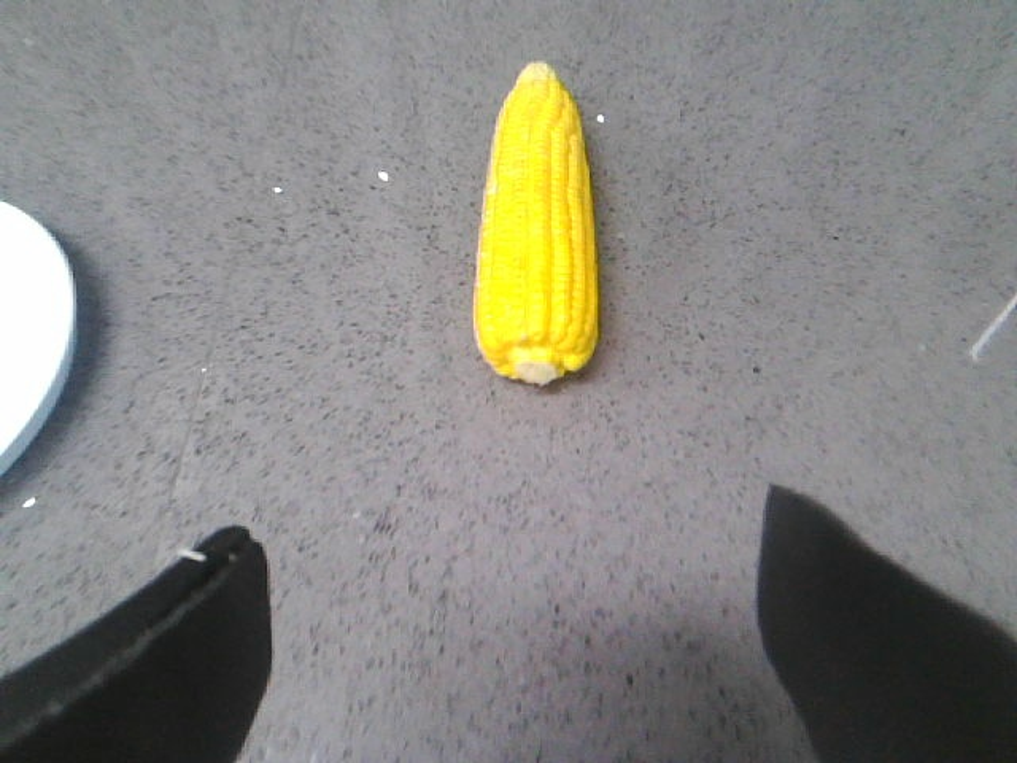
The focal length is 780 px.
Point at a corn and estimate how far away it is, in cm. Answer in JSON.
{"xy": [534, 293], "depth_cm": 30.5}
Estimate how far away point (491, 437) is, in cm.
31.9
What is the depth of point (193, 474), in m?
0.311
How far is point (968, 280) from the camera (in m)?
0.361
